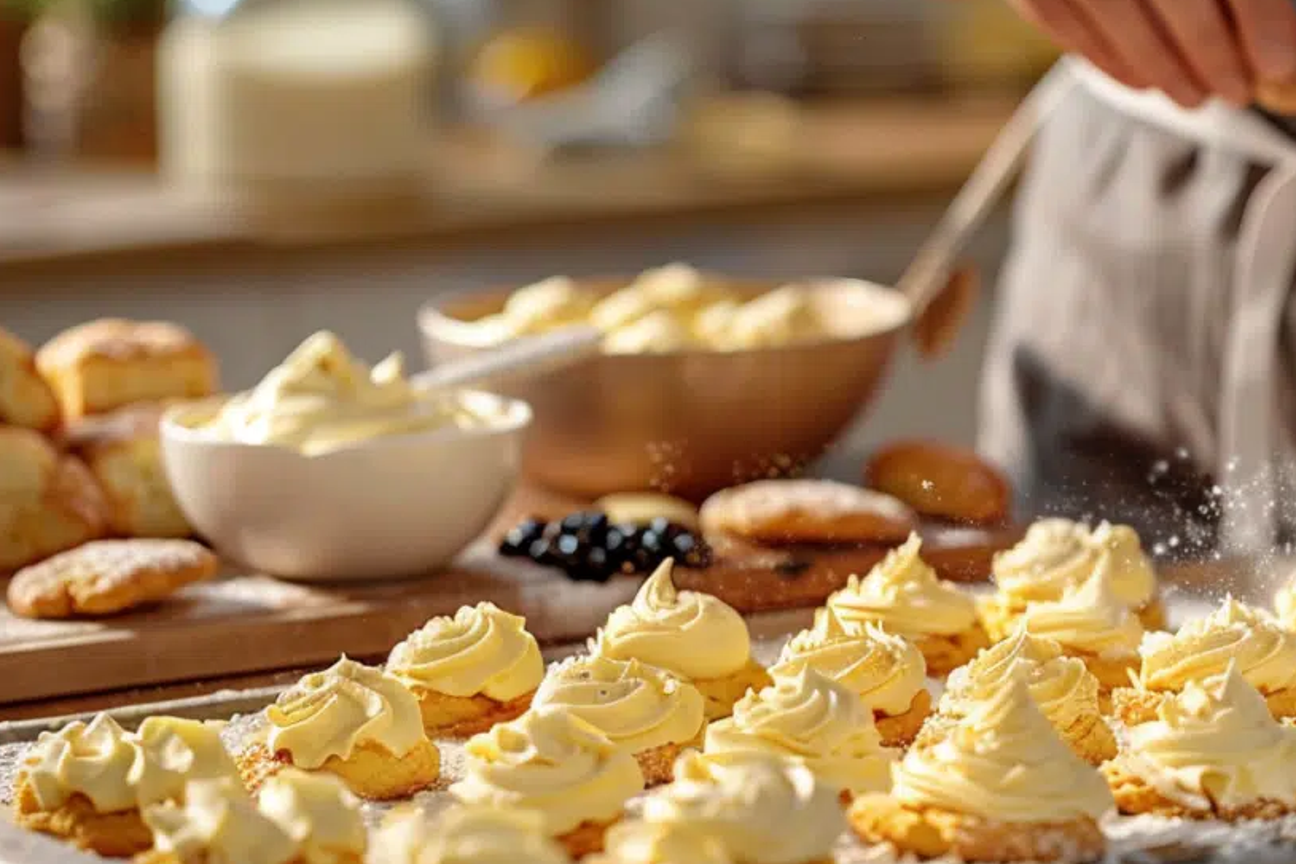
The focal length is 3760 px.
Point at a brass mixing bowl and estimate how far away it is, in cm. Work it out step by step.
Pixel: (688, 398)
Endpoints: (435, 365), (882, 376)
Apparent span = sqrt((882 - 435)^2 + (376 - 365)^2) = 447 px
True span: about 18.8 cm
Depth = focal length * true span / apparent span = 3760 * 18.8 / 447 = 158.1 cm
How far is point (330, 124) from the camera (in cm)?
234.3
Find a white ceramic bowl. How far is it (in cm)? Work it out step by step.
Pixel: (344, 492)
Endpoints: (177, 500), (511, 486)
Apparent span = sqrt((511 - 177)^2 + (500 - 486)^2) = 334 px
True span: about 12.6 cm
Depth = focal length * true span / apparent span = 3760 * 12.6 / 334 = 141.8 cm
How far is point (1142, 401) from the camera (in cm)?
164.2
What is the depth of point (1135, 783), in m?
1.181
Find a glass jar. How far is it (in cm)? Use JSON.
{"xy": [296, 48], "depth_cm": 234.1}
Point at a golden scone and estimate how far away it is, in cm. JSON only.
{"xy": [725, 842], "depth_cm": 108.6}
